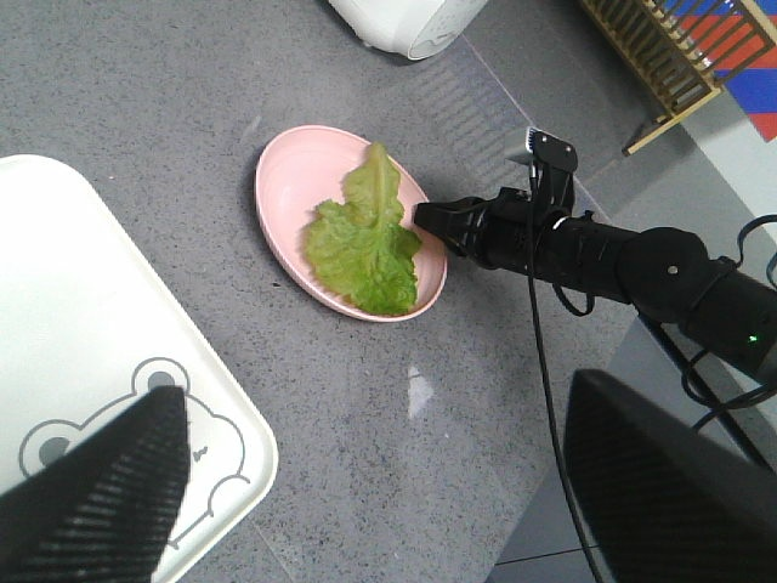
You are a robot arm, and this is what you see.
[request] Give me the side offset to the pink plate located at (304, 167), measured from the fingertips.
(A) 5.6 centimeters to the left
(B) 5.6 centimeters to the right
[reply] A
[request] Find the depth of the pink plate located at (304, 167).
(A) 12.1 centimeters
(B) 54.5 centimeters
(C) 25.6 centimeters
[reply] B
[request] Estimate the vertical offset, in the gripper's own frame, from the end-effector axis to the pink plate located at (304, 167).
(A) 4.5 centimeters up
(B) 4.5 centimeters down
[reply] B
